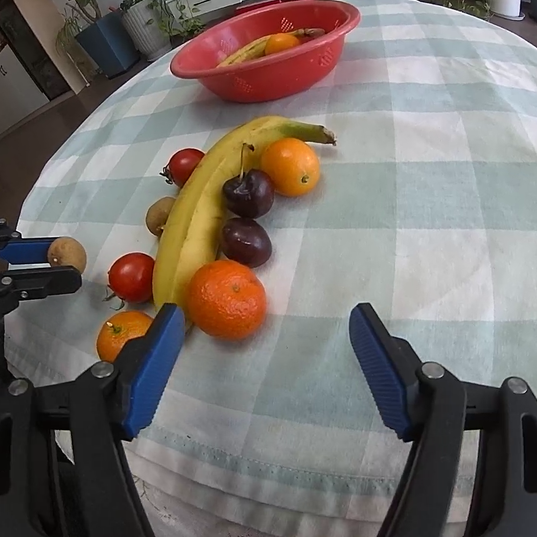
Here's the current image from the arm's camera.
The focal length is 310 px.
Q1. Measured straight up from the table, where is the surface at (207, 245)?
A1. around 0.019 meters

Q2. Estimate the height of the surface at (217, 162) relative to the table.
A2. around 0.030 meters

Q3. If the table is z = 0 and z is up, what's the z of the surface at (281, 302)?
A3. around 0.000 meters

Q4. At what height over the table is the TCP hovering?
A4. around 0.026 meters

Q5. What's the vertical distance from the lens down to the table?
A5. around 0.146 meters

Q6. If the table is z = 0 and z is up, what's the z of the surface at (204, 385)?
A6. around 0.000 meters

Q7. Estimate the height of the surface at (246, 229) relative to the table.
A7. around 0.020 meters

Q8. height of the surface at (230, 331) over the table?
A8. around 0.019 meters

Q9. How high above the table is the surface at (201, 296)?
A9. around 0.030 meters

